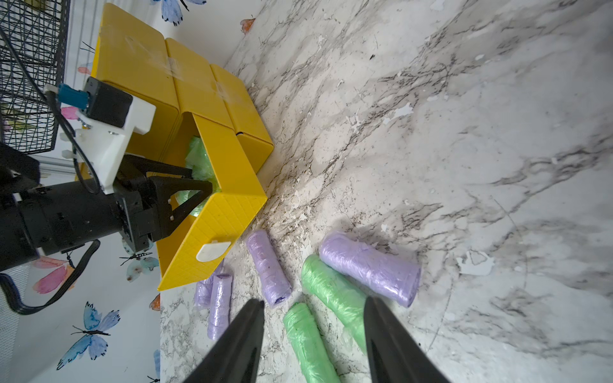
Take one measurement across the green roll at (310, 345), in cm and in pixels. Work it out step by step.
Physical span ≈ 3.4 cm
Edge pixels: (295, 352), (322, 341)
Apparent span = √((322 − 295)² + (352 − 341)²) = 29 px
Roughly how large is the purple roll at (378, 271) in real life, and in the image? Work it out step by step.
Physical span ≈ 10.3 cm
Edge pixels: (319, 247), (417, 288)
Apparent span = √((417 − 319)² + (288 − 247)²) = 106 px
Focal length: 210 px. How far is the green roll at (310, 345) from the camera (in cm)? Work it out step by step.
Distance from the camera = focal length × physical span ÷ apparent span = 210 × 3.4 ÷ 29 = 24.6 cm
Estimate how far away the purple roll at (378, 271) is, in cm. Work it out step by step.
Distance from the camera = focal length × physical span ÷ apparent span = 210 × 10.3 ÷ 106 = 20.4 cm
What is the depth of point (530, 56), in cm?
17.4
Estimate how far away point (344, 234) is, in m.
0.249
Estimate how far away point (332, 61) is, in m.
0.315
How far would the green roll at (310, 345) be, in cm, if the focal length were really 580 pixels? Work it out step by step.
Distance from the camera = focal length × physical span ÷ apparent span = 580 × 3.4 ÷ 29 = 68.0 cm
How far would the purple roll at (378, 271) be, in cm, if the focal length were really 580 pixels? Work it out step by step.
Distance from the camera = focal length × physical span ÷ apparent span = 580 × 10.3 ÷ 106 = 56.4 cm
